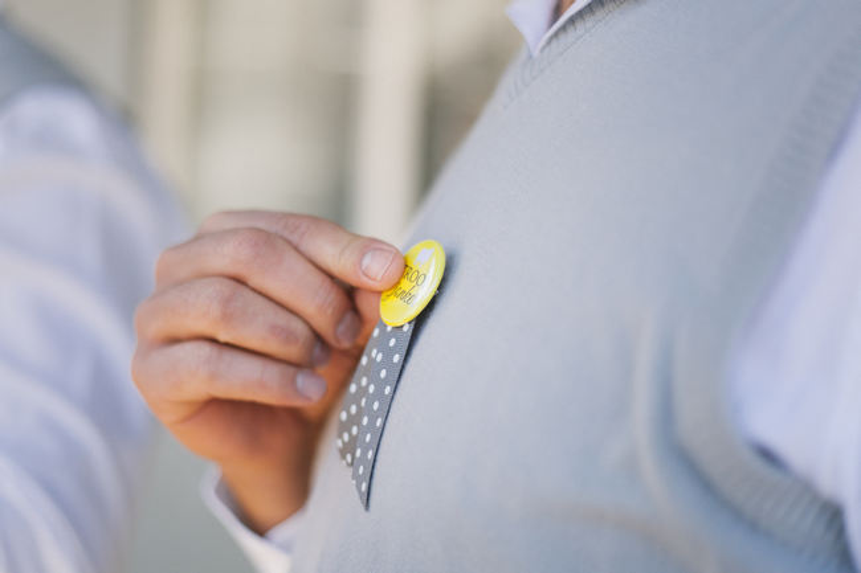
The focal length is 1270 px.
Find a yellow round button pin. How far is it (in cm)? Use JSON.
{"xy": [413, 283], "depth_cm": 39.8}
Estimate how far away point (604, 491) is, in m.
0.333
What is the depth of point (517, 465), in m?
0.345
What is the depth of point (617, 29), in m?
0.379
